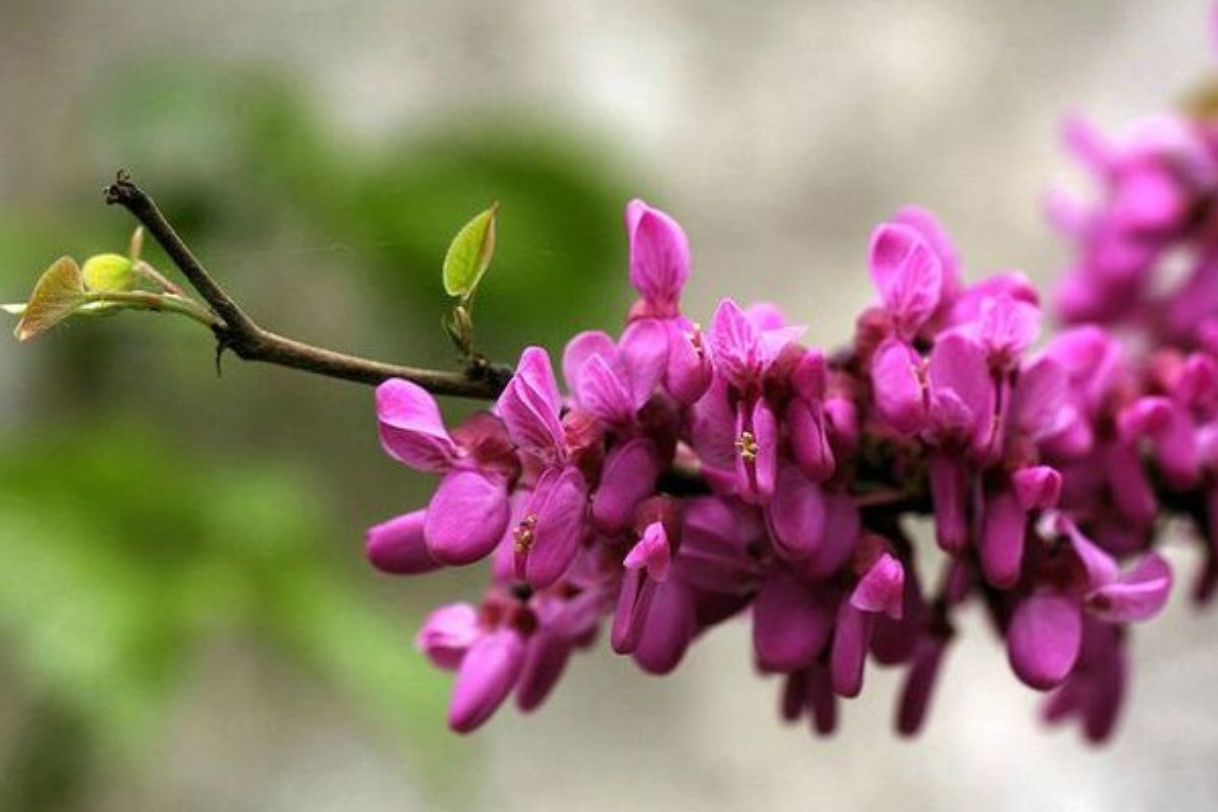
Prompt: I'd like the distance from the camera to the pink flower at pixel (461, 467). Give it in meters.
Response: 0.195 m.

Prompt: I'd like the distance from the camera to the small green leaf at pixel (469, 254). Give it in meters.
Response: 0.191 m.

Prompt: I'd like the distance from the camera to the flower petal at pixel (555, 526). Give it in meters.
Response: 0.189 m.

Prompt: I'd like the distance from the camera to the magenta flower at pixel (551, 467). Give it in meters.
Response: 0.192 m.

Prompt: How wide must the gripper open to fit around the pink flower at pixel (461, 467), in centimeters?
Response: 1.3 cm.

